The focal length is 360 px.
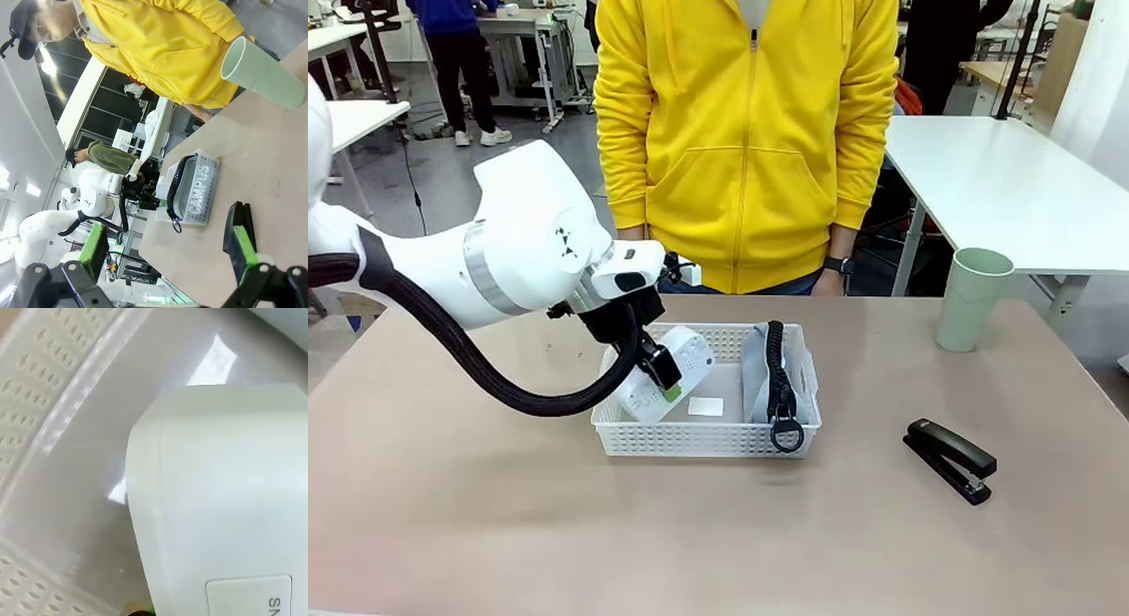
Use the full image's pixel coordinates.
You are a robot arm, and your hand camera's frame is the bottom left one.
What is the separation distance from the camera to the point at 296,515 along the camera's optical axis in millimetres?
73

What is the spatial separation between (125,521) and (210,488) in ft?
0.433

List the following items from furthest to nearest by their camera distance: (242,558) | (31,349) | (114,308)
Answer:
(114,308), (31,349), (242,558)

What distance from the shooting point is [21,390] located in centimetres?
15.0

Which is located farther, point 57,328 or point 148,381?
point 148,381

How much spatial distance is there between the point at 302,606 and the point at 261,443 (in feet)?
0.147

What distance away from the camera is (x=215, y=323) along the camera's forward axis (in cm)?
19.6

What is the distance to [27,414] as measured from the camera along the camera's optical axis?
0.559 feet

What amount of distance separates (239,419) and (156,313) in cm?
14.2

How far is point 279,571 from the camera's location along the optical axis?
7.9 cm

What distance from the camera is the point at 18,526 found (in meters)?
0.198

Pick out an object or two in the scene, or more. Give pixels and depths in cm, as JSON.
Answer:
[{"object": "smooth white box", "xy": [230, 548], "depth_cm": 7.7}]

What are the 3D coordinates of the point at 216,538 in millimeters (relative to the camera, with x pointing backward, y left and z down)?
(-77, -13, 17)

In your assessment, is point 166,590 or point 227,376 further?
point 227,376

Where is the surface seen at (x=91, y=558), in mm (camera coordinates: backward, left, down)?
(-200, 37, 54)

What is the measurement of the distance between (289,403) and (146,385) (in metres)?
0.125

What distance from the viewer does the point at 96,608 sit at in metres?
0.197

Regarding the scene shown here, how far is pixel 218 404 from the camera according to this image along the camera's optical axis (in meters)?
0.085
